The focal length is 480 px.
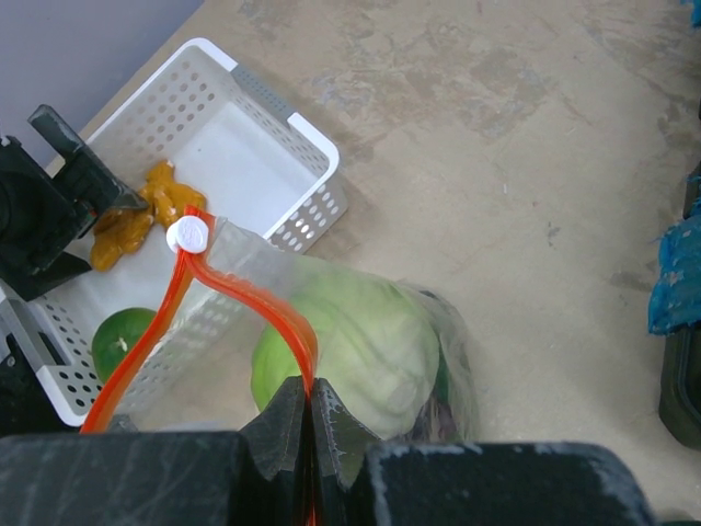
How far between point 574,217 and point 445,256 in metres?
0.106

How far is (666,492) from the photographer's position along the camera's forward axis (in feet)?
1.082

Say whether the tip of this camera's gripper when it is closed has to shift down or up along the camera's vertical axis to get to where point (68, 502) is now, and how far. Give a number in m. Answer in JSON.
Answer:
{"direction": "up", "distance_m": 0.022}

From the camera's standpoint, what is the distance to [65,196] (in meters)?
0.359

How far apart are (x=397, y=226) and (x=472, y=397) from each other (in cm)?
15.6

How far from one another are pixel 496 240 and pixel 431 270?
0.193ft

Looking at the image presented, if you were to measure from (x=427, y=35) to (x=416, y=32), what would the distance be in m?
0.012

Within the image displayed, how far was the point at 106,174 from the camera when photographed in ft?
1.220

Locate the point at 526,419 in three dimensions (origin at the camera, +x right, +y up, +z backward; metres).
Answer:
(0.129, -0.116, -0.360)

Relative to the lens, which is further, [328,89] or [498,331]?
[328,89]

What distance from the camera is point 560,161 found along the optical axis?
1.353 ft

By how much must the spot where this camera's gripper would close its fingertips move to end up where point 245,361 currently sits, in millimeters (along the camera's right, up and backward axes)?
(-80, -50, -272)

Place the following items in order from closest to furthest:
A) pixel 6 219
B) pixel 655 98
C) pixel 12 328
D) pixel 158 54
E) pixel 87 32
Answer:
pixel 6 219 < pixel 12 328 < pixel 655 98 < pixel 87 32 < pixel 158 54

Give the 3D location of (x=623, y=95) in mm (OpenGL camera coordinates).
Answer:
(230, 141, -418)

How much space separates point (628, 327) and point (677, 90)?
0.671 ft

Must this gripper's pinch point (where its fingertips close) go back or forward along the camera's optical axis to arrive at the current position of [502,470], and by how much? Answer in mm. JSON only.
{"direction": "back", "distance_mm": 111}

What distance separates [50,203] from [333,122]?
26.4cm

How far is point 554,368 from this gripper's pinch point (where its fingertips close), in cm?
27.9

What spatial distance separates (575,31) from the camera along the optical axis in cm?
44.5

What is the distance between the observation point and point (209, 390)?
416mm

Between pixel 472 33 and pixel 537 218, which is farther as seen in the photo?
pixel 472 33

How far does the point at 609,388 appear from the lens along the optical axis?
0.355 m

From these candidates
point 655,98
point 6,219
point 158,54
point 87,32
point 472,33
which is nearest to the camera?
point 6,219

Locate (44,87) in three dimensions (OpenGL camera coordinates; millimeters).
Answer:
(-346, 199, -510)

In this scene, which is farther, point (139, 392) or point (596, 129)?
point (596, 129)

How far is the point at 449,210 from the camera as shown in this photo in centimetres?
42.0

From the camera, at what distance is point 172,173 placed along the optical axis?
1.582 feet
